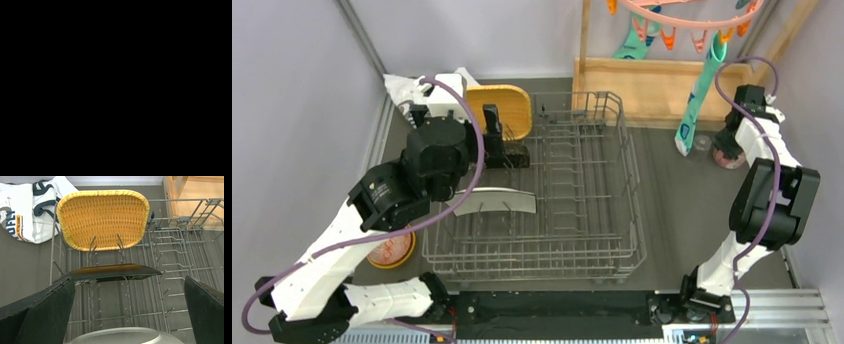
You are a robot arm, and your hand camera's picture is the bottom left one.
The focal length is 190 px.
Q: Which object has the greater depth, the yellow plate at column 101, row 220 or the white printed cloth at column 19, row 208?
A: I'd go with the white printed cloth.
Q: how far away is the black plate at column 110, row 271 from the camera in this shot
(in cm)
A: Estimated at 33.1 cm.
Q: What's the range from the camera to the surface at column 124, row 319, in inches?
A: Around 19.2 in.
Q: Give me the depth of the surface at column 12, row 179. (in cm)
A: Roughly 69.6 cm.
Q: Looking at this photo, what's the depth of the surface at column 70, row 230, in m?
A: It's 0.455 m away.
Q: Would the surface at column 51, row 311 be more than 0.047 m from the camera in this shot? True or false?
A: true
